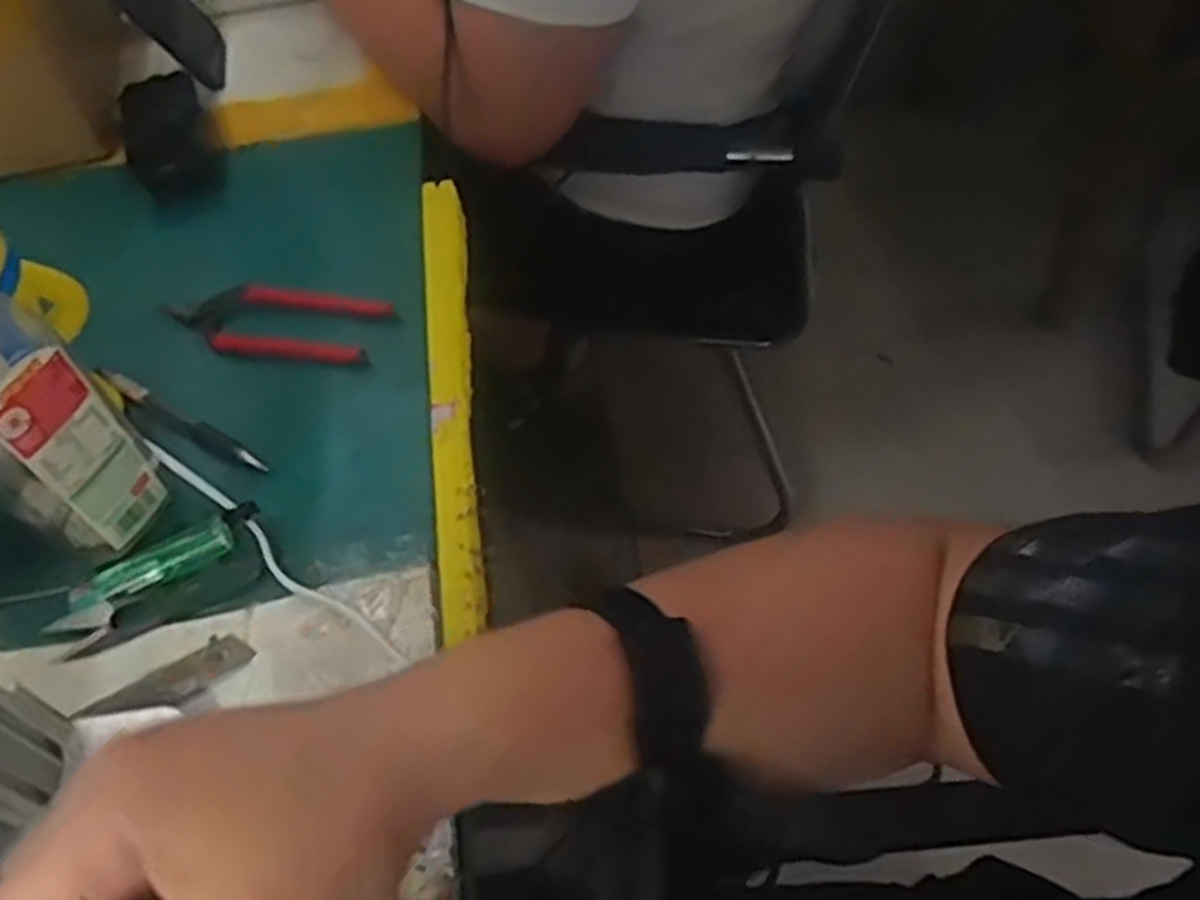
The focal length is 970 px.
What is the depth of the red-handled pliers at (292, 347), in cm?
55.9
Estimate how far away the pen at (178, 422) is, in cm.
51.7
